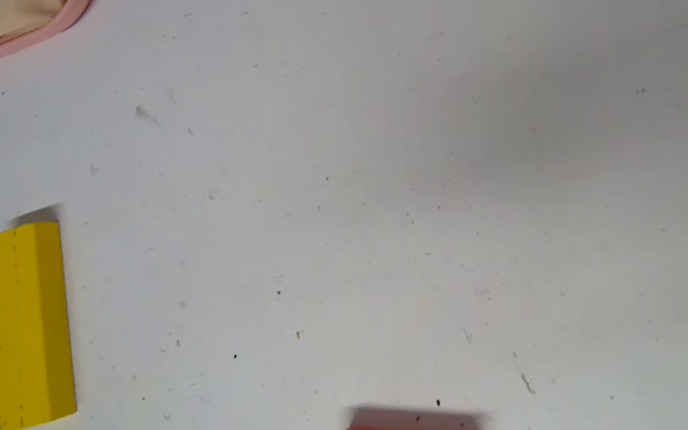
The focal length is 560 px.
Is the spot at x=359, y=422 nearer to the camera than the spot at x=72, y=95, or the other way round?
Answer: spot at x=359, y=422
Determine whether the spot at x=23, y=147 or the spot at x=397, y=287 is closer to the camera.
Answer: spot at x=397, y=287
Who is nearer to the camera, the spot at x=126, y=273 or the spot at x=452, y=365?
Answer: spot at x=452, y=365
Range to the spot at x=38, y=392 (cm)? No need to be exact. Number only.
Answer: 31
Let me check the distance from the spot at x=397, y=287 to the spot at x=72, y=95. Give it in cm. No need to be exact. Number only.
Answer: 21
